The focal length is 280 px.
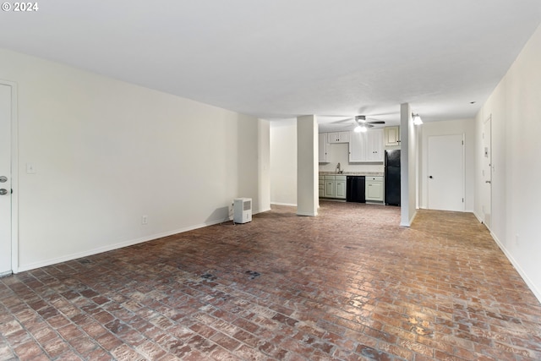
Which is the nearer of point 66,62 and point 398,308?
point 398,308

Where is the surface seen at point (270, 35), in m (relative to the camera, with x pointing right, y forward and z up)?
(0.00, 2.60, 1.36)

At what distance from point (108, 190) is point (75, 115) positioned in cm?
106

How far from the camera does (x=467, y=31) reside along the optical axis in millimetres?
2512

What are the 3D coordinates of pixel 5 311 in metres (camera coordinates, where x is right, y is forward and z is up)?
(-2.14, 2.23, -1.06)

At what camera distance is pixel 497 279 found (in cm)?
285

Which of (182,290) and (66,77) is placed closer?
(182,290)

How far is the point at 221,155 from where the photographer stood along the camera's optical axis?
5844 millimetres

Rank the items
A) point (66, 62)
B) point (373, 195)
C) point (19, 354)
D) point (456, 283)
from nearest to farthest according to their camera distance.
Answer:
point (19, 354)
point (456, 283)
point (66, 62)
point (373, 195)

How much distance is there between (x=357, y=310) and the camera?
7.32 ft

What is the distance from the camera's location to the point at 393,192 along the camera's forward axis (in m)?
8.28

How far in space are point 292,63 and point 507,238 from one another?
3524 millimetres

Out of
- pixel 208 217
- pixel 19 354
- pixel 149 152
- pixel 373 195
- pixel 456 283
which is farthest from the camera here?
pixel 373 195

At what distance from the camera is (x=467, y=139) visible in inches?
273

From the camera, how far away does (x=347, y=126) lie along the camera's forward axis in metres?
8.21

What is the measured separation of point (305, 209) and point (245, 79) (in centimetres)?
372

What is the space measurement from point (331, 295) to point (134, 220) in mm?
3174

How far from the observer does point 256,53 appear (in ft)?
9.89

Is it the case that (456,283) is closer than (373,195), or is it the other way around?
(456,283)

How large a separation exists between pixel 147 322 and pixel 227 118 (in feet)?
15.2

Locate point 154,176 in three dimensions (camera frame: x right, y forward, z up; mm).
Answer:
(-1893, 4496, 69)

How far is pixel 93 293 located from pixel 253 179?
455 centimetres

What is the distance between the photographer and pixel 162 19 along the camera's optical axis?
233 cm
